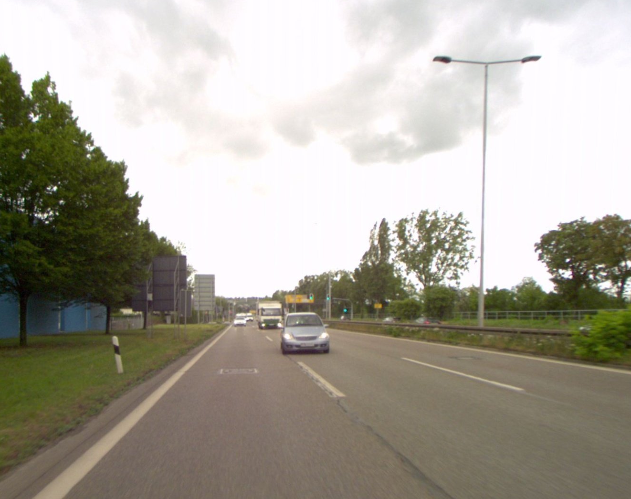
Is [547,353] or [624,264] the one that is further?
[624,264]

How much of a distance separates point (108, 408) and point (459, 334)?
54.4ft

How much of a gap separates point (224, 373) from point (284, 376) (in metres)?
2.10

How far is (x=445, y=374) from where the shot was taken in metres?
11.0

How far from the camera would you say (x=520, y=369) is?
1192 centimetres

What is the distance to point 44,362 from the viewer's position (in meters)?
12.5

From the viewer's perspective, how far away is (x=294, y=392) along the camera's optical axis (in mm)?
8751

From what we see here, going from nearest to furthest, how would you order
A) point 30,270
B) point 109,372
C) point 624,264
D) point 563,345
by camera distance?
point 109,372 < point 563,345 < point 30,270 < point 624,264

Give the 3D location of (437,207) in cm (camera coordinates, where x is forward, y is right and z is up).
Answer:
(7612, 1837, 603)

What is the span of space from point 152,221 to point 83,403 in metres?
27.8

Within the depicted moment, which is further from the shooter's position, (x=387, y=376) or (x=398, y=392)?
(x=387, y=376)

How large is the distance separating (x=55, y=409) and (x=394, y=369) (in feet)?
28.1

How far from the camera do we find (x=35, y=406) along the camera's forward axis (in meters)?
6.79

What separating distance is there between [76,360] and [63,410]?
308 inches

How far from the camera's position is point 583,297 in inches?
1888

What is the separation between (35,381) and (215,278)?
57915 mm

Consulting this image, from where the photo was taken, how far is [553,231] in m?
51.1

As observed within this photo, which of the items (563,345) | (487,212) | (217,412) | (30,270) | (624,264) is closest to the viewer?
(217,412)

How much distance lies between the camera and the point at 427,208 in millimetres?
79463

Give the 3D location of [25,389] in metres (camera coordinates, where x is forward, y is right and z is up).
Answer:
(7.91, -6.14, -2.88)

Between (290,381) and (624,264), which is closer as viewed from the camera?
(290,381)

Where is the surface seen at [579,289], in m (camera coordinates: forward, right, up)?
(48.62, 25.37, -4.46)

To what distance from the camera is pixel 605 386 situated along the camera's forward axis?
939cm
